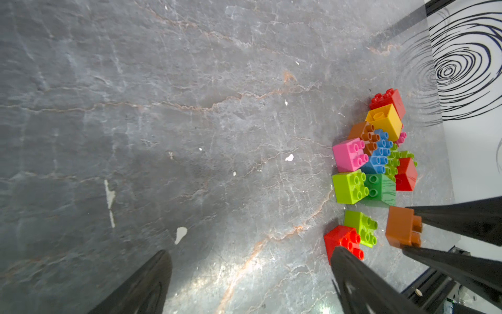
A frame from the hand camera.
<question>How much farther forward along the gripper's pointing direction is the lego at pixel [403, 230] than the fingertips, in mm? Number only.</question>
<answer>60</answer>
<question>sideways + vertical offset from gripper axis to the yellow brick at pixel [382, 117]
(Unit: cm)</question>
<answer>19.3 to the right, 2.2 up</answer>
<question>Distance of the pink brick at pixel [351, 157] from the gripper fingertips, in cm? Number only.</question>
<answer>16.9</answer>
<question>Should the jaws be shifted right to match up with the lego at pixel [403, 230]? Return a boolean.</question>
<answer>True</answer>
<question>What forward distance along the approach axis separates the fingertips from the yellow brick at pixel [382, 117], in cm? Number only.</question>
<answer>19.1</answer>
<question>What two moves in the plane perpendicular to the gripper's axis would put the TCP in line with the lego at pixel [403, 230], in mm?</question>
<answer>150 to the right, 48 down</answer>
